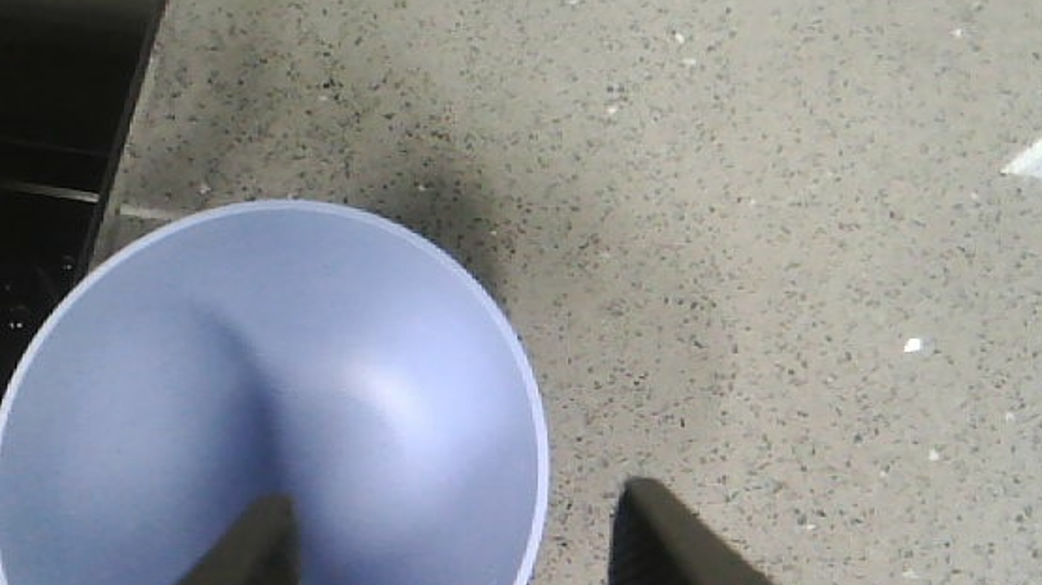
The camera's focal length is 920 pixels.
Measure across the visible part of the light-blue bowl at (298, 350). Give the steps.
Actual size ≈ 14.8 cm
Edges: (17, 368), (528, 575)
Size in pixels = √((528 - 17)² + (575 - 368)²) = 551 px
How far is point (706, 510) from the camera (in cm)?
30.7
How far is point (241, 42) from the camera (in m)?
0.36
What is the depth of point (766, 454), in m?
0.31
